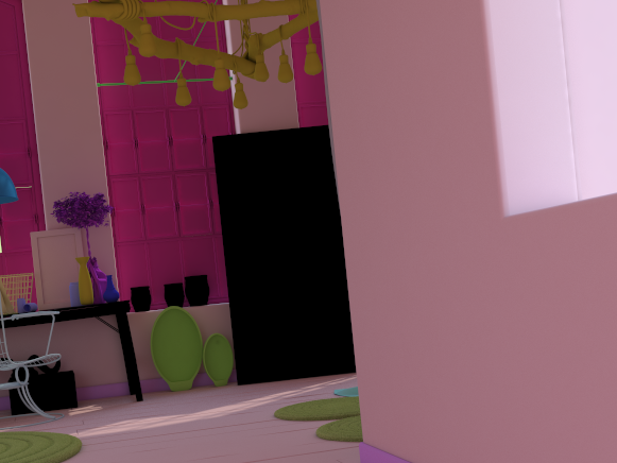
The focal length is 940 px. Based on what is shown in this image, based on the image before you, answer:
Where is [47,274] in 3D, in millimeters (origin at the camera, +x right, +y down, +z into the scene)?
(-2215, 363, 7890)

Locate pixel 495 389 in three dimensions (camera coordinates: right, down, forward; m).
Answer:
(0.54, 0.46, 2.72)

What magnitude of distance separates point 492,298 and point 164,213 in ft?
19.9

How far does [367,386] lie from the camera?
3802 millimetres

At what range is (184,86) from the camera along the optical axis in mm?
6109

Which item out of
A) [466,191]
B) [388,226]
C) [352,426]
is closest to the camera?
[466,191]

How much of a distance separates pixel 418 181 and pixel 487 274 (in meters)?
0.54

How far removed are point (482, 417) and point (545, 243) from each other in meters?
0.67

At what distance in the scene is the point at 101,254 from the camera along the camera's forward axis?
8.10 metres

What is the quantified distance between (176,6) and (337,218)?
11.1ft

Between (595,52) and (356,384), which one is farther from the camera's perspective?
(356,384)

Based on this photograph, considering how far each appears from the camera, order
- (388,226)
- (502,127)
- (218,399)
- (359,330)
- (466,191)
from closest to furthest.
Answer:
1. (502,127)
2. (466,191)
3. (388,226)
4. (359,330)
5. (218,399)

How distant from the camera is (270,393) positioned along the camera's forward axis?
23.3ft

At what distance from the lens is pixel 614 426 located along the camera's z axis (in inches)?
85.2

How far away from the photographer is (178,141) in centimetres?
859

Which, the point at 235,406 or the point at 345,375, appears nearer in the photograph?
the point at 235,406

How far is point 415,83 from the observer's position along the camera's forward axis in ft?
10.2

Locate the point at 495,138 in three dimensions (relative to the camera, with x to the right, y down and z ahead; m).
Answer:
(0.51, -0.25, 2.63)

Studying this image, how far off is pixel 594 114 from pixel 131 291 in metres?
5.98

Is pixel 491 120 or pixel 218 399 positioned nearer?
pixel 491 120

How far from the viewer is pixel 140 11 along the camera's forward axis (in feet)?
17.2

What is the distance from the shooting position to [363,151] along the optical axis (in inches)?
143

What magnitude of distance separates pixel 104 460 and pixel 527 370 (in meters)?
2.84
